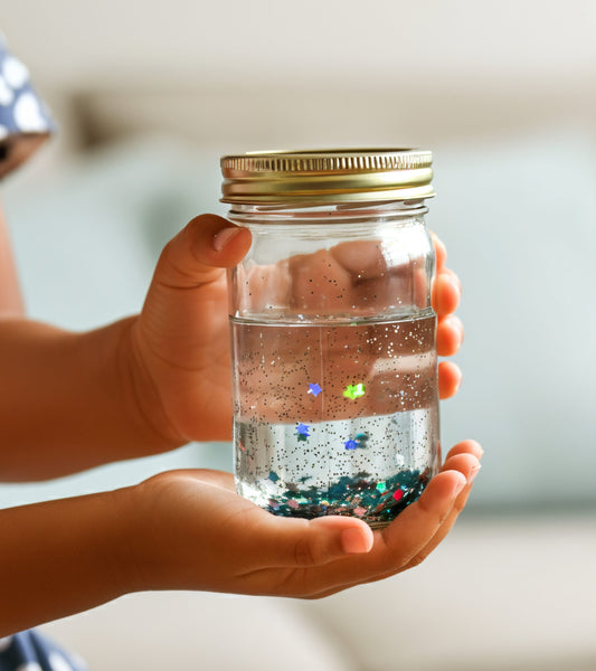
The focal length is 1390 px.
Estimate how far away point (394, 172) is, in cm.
47.1
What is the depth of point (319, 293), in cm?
49.6
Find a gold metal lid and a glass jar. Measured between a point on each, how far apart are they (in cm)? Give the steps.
Gold metal lid: at (327, 176), depth ≈ 46.3 cm
Glass jar: at (332, 331), depth ≈ 48.8 cm
Gap in the image plane ≈ 5.2 cm
Depth gap = 48.8 - 46.3 = 2.5 cm
Distance = √(gap in the image plane² + depth gap²) = √(5.2² + 2.5²) = 5.8 cm
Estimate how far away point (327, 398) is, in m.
0.490
